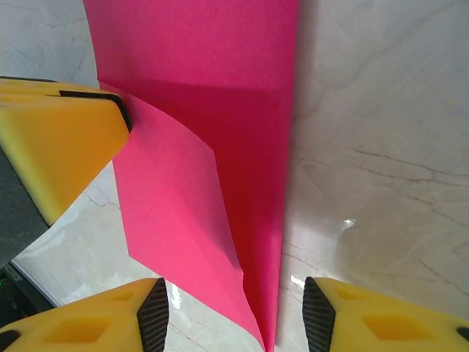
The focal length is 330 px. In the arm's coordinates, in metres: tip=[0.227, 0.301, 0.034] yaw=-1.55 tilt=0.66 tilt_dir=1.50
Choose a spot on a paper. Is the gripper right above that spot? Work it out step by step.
Paper: pixel (195, 40)
Spot straight below the gripper: (276, 254)
Error right in the picture ≈ -0.030 m
Error up in the picture ≈ 0.066 m
Picture right, in the arm's axes = (cos(yaw), sin(yaw)) = (cos(-1.55), sin(-1.55)) = (0.021, -1.000)
Picture up, in the arm's axes = (-sin(yaw), cos(yaw)) = (1.000, 0.021)
Move = error right × picture right + error up × picture up = -0.030 × (0.021, -1.000) + 0.066 × (1.000, 0.021) = (0.065, 0.031) m
Goal = tip + move = (0.227, 0.301) + (0.065, 0.031) = (0.292, 0.332) m
Length of the move = √(0.065² + 0.031²) = 0.072 m
Lined up (within 0.02 m)? 0.072 ≥ 0.02, so no
